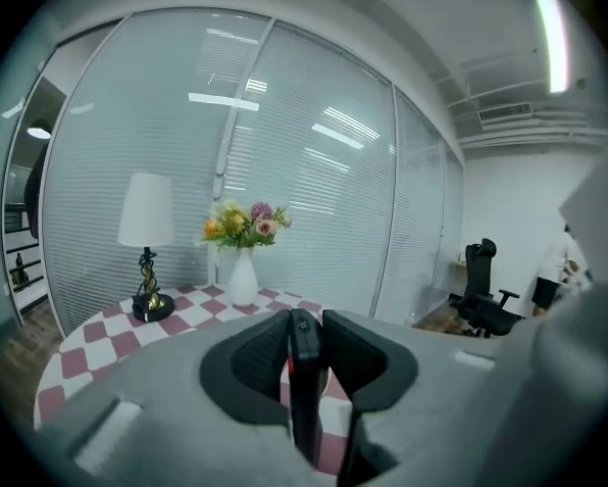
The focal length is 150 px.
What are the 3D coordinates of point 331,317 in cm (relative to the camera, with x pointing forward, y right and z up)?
(10.1, 1.9, -5.1)

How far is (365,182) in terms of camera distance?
869mm

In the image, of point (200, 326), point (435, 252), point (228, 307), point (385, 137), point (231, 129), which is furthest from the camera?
point (435, 252)

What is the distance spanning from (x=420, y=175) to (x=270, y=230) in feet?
4.865

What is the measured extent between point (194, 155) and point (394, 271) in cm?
144.1

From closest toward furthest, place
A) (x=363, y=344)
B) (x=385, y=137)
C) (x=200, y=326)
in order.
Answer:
(x=363, y=344) < (x=200, y=326) < (x=385, y=137)

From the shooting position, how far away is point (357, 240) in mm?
911

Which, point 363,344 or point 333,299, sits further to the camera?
point 333,299

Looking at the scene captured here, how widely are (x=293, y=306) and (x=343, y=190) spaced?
646 mm

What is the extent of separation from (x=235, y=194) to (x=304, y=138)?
0.437m

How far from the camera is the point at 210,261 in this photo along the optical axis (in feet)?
1.913

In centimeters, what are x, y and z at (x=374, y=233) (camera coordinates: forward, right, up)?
(96.5, 47.1, 6.6)

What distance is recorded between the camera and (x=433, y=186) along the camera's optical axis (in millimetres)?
1260

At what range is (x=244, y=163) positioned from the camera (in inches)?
23.08

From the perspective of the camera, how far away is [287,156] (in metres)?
0.656

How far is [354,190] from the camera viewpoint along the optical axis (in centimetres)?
84.2

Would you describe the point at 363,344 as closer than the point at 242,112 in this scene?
Yes

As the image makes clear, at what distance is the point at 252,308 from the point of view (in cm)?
48.2

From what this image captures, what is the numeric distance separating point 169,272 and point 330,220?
0.793 meters

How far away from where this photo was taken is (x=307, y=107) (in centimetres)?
64.3

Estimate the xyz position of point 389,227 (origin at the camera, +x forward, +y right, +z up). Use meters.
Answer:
(1.019, 0.613, 0.115)

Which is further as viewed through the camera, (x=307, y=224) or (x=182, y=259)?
(x=307, y=224)

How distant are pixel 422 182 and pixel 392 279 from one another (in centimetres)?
94.4
